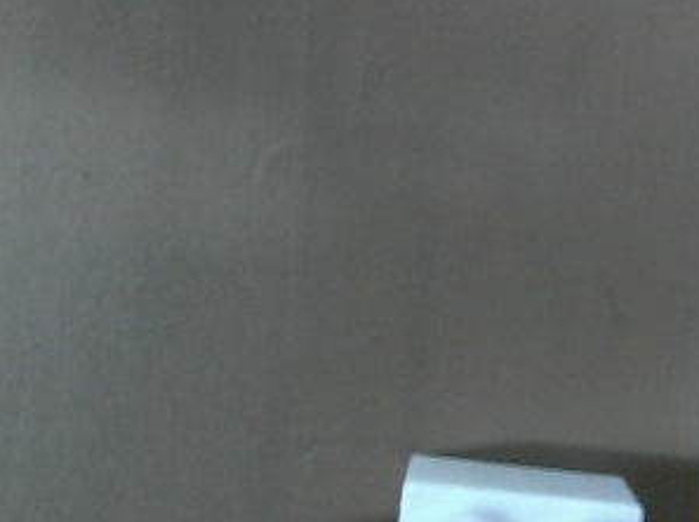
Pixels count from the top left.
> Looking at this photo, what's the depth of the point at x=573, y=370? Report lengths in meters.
approximately 0.168 m
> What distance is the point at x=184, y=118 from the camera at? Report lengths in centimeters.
approximately 17.5 cm
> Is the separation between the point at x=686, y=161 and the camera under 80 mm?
no
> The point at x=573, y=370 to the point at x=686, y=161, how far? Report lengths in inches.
approximately 1.5 in
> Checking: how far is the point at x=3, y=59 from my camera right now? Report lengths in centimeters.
approximately 17.8 cm
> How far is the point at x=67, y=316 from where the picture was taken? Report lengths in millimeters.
approximately 177 mm
